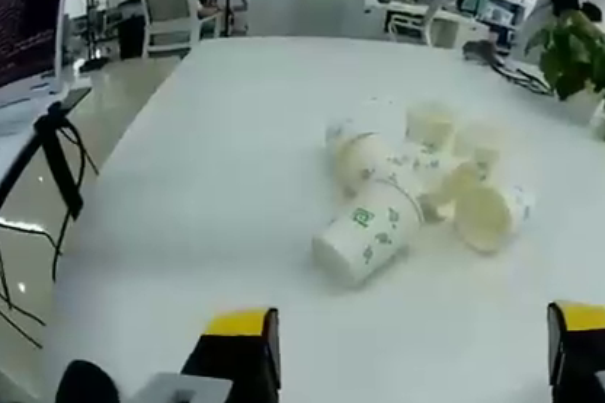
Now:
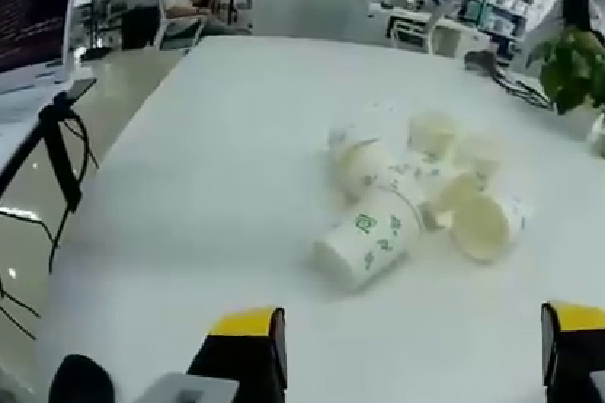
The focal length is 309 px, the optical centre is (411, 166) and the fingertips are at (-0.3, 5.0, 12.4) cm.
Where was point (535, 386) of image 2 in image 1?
[540, 378]
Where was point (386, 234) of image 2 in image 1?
[385, 228]
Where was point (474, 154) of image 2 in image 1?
[475, 144]
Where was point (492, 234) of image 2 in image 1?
[494, 224]
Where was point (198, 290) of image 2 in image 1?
[196, 291]
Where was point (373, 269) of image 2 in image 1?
[372, 264]
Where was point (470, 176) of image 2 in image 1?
[471, 166]
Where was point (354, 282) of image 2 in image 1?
[353, 278]
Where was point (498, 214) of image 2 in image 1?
[500, 204]
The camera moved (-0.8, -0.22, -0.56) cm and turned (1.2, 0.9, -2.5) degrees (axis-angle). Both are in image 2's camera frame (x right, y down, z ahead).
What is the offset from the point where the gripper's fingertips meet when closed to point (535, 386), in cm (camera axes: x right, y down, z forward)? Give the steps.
Match in image 1: (540, 378)
Lens distortion: too large to triangulate
Depth by eye: about 20.7 cm
Right of the camera: about 11.1 cm
Down from the camera: about 19.6 cm
Offset = (right, down, depth) - fingertips = (11.1, 19.6, 20.7) - (-0.3, 5.0, 12.4) = (11.4, 14.6, 8.3) cm
Between the fingers? no
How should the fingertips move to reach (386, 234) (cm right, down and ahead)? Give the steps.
Match in image 1: (385, 228)
Lens distortion: small
Corrected for the turn = (385, 228) rotated by (-1.2, -0.9, 2.5) degrees = (377, 234)
Disparity in x = 377 - 386 = -9 px, too small to triangulate
Depth by eye: about 25.5 cm
Right of the camera: about -2.1 cm
Down from the camera: about 5.8 cm
Offset = (right, down, depth) - fingertips = (-2.1, 5.8, 25.5) - (-0.3, 5.0, 12.4) = (-1.8, 0.8, 13.1) cm
Between the fingers? no
